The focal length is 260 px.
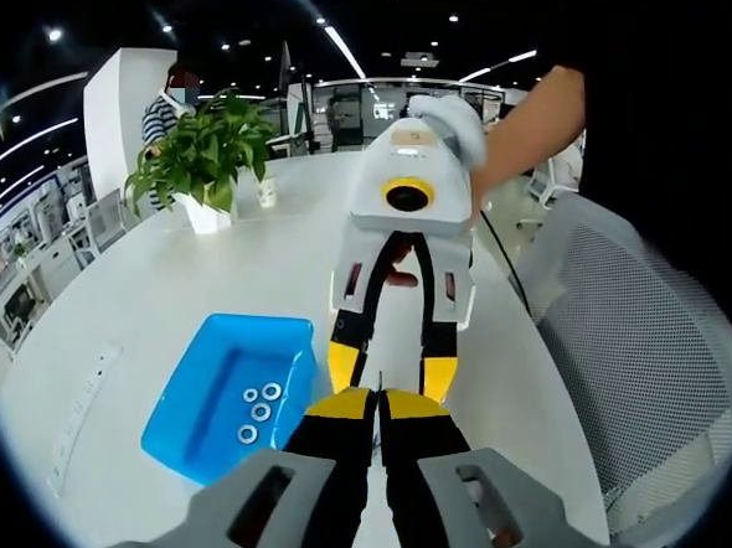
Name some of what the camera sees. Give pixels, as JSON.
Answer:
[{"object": "mesh office chair", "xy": [649, 358]}]

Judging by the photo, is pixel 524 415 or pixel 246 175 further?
pixel 246 175

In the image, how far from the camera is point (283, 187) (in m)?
0.88

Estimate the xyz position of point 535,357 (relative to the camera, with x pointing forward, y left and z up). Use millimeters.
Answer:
(232, -184, -92)

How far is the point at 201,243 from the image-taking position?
0.53 meters

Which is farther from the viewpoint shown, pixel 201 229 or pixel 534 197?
pixel 534 197

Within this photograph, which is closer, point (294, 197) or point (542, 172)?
point (294, 197)

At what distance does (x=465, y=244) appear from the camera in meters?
0.17

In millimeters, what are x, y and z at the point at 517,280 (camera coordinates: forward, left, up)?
(346, -228, -11)

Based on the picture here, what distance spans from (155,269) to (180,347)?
1.006 feet

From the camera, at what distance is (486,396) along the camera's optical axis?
0.21m

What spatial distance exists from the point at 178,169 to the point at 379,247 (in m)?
0.52

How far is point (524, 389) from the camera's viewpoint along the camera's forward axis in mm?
203

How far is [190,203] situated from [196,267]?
211 millimetres

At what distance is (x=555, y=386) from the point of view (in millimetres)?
197

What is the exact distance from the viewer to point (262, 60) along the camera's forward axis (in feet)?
11.17

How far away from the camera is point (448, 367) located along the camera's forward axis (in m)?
0.15

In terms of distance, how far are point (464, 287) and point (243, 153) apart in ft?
1.79
